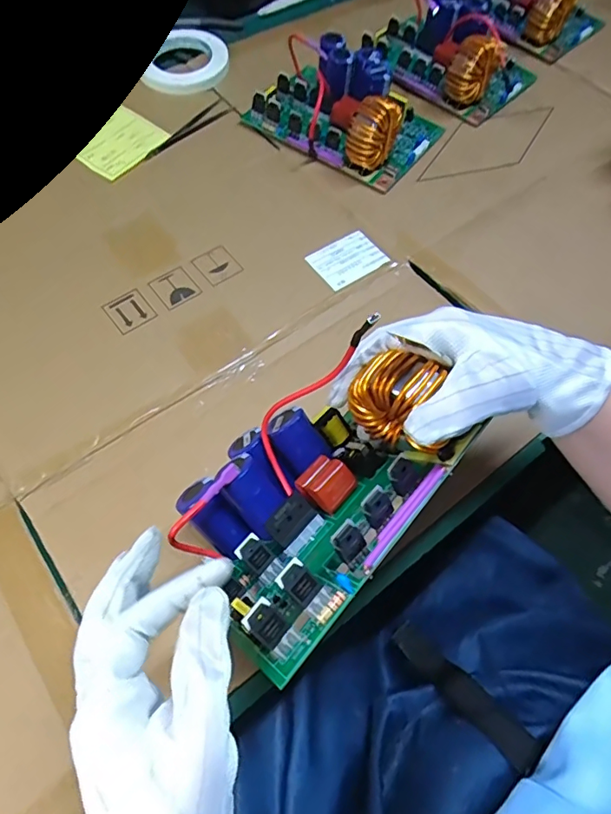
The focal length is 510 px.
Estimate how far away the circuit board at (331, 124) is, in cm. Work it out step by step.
Endpoints: (289, 38), (444, 132)
True size ≈ 20.0 cm
Size in pixels = sqrt((444 - 289)^2 + (132 - 38)^2) = 181 px
Depth = focal length * true size / size in pixels = 510 * 20.0 / 181 = 56.4 cm
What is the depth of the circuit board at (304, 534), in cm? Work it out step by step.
Endpoints: (447, 356), (236, 626)
True size ≈ 20.3 cm
Size in pixels = sqrt((447 - 236)^2 + (626 - 356)^2) = 343 px
Depth = focal length * true size / size in pixels = 510 * 20.3 / 343 = 30.2 cm
